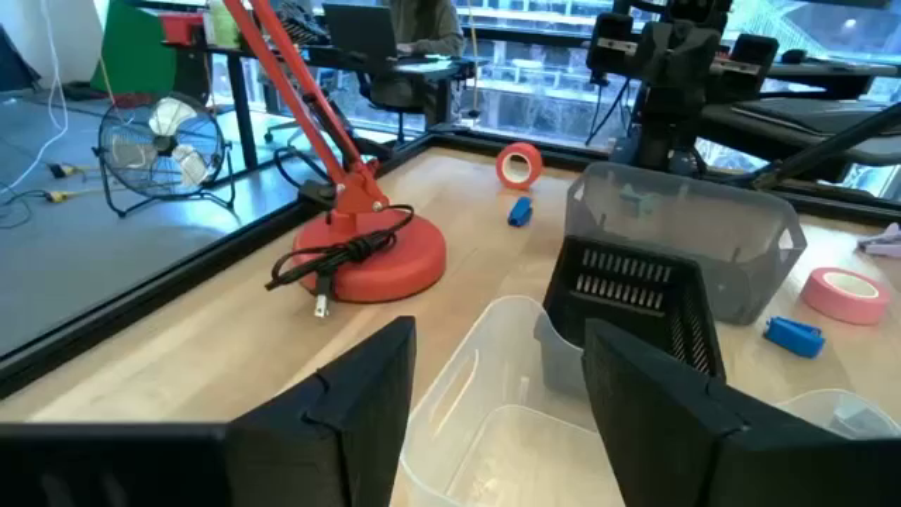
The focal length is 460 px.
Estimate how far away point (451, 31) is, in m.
2.369
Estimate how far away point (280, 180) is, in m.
2.972
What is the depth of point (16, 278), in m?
1.858
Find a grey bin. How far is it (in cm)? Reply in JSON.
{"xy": [708, 223], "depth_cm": 51.4}
